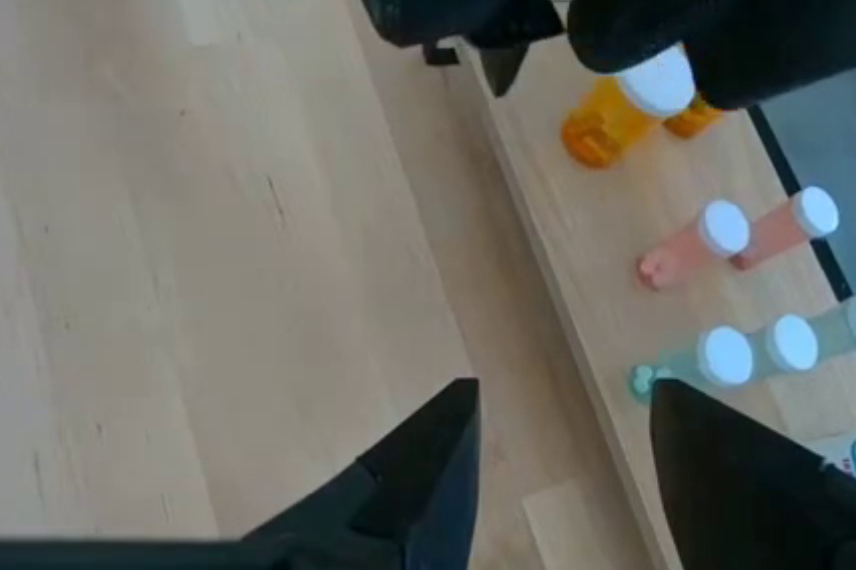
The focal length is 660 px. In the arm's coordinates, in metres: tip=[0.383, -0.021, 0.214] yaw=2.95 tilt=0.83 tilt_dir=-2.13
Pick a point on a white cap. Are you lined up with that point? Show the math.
White cap: pixel (814, 209)
Going straight down, the gripper lands at: (337, 526)
Error right in the image ≈ 0.215 m
Error up in the image ≈ 0.157 m
Image right, in the arm's axes = (cos(yaw), sin(yaw)) = (cos(2.95), sin(2.95)) = (-0.982, 0.190)
Image up, in the arm's axes = (-sin(yaw), cos(yaw)) = (-0.190, -0.982)
Move = error right * image right + error up * image up = 0.215 * (-0.982, 0.190) + 0.157 * (-0.190, -0.982) = (-0.241, -0.113) m
New position = tip + move = (0.383, -0.021) + (-0.241, -0.113) = (0.142, -0.134) m
Length of the move = sqrt((-0.241)^2 + (-0.113)^2) = 0.266 m
Lined up (within 0.02 m)? 0.266 >= 0.02, so no
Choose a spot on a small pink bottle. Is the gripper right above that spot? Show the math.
Small pink bottle: pixel (712, 237)
Going straight down, the gripper lands at: (337, 526)
Error right in the image ≈ 0.145 m
Error up in the image ≈ 0.126 m
Image right, in the arm's axes = (cos(yaw), sin(yaw)) = (cos(2.95), sin(2.95)) = (-0.982, 0.190)
Image up, in the arm's axes = (-sin(yaw), cos(yaw)) = (-0.190, -0.982)
Move = error right * image right + error up * image up = 0.145 * (-0.982, 0.190) + 0.126 * (-0.190, -0.982) = (-0.166, -0.096) m
New position = tip + move = (0.383, -0.021) + (-0.166, -0.096) = (0.217, -0.117) m
Length of the move = sqrt((-0.166)^2 + (-0.096)^2) = 0.192 m
Lined up (within 0.02 m)? 0.192 >= 0.02, so no
